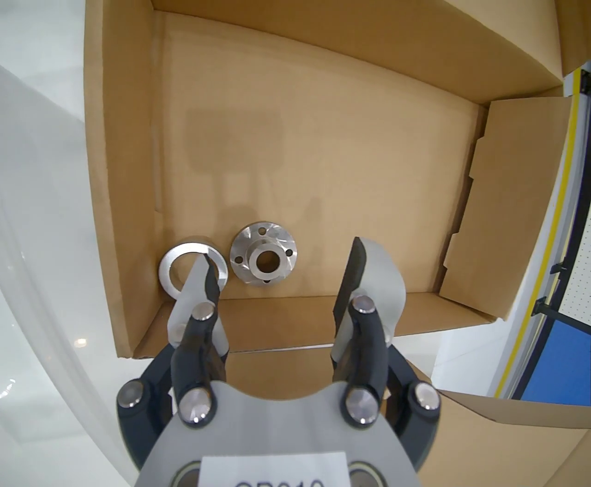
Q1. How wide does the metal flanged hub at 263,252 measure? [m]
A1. 0.054 m

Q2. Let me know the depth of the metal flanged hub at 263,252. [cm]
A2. 18.5 cm

